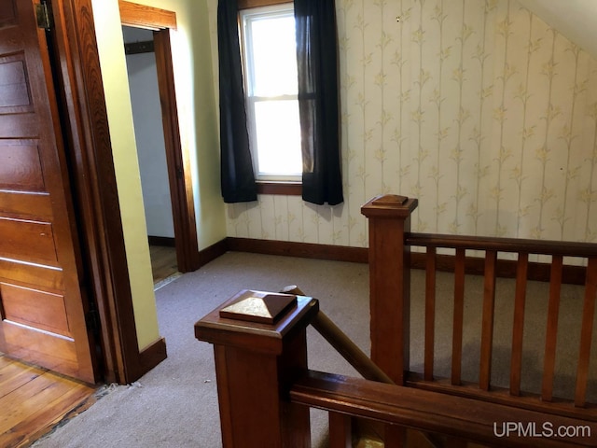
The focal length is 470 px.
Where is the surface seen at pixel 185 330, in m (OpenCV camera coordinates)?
(-0.73, 0.69, 3.02)

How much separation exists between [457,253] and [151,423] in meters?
1.57

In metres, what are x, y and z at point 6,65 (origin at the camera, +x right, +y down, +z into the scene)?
(-1.39, -0.75, 2.21)

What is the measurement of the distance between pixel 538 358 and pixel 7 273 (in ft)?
9.72

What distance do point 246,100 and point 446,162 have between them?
1.85 meters

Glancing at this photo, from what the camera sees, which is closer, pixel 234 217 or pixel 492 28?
pixel 492 28

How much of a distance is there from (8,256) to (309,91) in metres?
2.48

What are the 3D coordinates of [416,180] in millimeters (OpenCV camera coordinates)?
(961, -353, 3793)

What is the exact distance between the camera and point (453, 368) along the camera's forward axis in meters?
2.03

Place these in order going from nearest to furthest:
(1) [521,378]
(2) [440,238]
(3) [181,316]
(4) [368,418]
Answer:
(4) [368,418], (2) [440,238], (1) [521,378], (3) [181,316]

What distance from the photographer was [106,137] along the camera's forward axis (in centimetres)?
220

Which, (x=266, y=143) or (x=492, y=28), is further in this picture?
(x=266, y=143)

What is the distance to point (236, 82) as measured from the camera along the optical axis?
4.09 meters

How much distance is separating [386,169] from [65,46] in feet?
8.37

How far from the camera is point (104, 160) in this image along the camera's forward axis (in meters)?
2.20

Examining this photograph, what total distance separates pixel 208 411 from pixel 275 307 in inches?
62.6

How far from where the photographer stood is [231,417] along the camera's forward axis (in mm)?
898

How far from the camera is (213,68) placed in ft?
13.8

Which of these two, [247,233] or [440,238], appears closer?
[440,238]

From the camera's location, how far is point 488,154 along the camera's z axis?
354 centimetres

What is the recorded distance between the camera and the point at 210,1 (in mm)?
4055

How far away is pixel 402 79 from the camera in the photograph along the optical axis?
3.66 m

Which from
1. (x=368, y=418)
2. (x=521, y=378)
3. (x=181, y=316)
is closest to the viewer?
(x=368, y=418)
